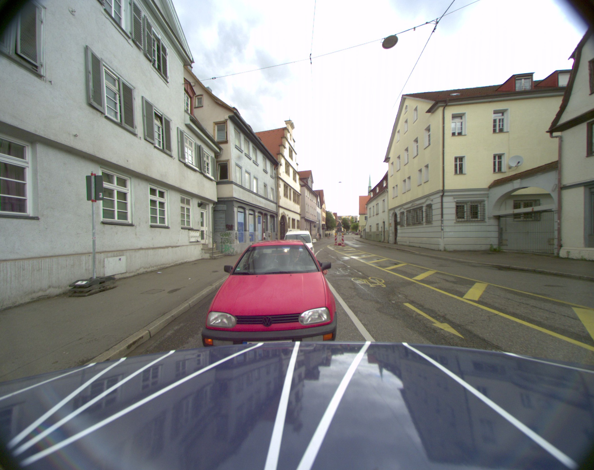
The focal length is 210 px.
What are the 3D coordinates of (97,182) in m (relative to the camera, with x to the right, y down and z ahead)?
(-5.03, -1.37, 5.21)

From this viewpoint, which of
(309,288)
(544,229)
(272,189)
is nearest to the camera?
(309,288)

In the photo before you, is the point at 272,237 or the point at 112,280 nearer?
the point at 112,280

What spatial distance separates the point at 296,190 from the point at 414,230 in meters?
17.1

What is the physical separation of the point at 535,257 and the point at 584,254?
1986mm

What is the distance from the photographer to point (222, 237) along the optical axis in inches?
564

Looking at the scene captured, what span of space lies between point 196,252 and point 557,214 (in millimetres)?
19075

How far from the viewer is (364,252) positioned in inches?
696

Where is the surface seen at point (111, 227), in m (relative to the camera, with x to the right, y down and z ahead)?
(-5.85, -0.32, 6.55)

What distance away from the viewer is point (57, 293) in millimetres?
4884

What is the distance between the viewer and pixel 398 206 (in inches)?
944

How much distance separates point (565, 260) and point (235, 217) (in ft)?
59.2

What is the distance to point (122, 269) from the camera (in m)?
6.68

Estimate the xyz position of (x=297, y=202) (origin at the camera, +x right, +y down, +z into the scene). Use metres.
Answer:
(-0.07, -5.52, 33.12)

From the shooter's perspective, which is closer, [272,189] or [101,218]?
[101,218]

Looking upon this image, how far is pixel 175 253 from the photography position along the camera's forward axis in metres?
9.53

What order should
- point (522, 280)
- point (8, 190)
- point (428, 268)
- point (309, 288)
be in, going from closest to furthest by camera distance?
1. point (309, 288)
2. point (8, 190)
3. point (522, 280)
4. point (428, 268)

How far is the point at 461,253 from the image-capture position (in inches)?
575

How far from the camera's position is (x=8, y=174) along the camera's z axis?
442cm

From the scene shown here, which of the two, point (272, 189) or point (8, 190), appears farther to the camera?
point (272, 189)

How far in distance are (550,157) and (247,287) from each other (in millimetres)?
22188

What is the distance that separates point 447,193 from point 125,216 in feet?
62.4

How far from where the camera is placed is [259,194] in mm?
19059
